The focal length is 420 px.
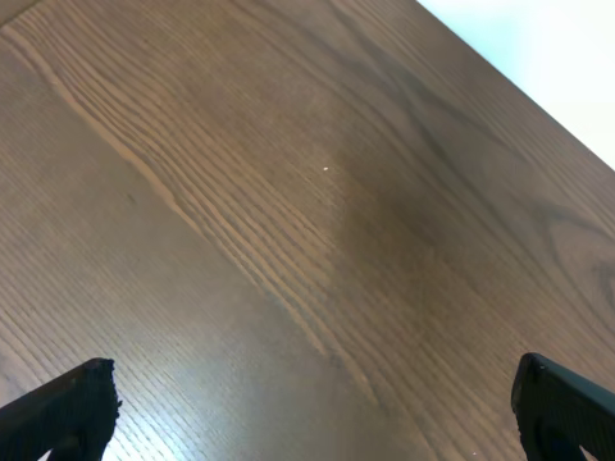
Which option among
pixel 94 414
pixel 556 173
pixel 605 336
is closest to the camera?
pixel 94 414

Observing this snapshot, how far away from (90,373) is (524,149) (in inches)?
18.16

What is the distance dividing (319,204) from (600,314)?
0.971 feet

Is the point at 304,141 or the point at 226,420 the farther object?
the point at 304,141

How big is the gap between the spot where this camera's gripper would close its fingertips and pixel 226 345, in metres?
0.28

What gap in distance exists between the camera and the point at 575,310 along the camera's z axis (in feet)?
1.32

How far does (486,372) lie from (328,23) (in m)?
0.39

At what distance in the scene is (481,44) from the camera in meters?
0.45

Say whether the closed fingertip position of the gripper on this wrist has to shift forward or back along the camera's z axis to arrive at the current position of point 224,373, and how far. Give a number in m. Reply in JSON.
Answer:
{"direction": "forward", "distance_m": 0.263}

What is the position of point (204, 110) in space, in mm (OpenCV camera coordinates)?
(-103, -119, 412)

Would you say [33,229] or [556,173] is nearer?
[33,229]

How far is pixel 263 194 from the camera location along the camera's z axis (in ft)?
1.31

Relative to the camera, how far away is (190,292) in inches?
14.57

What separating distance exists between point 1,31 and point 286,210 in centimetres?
33.7

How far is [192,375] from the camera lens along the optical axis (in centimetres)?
35.5

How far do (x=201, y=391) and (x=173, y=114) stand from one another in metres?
0.26

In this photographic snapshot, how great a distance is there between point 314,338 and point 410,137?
224 mm

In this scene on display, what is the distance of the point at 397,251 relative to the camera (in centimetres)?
39.9

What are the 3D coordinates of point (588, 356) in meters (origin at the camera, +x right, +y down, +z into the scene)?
(0.269, 0.121, 0.394)

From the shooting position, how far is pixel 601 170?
0.44 m

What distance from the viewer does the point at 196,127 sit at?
1.336 ft

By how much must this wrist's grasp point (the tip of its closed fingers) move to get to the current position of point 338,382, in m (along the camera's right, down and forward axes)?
(0.029, 0.100, 0.270)

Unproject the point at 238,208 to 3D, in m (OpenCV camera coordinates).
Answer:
(-0.065, -0.021, 0.393)

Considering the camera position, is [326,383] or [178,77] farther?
[178,77]

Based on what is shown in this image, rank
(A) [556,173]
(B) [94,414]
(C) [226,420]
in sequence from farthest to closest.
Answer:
(A) [556,173] > (C) [226,420] > (B) [94,414]

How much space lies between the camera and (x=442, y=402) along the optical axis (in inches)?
14.59

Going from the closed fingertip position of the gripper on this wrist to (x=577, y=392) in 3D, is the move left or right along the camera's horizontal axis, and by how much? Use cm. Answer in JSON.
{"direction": "right", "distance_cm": 4.9}
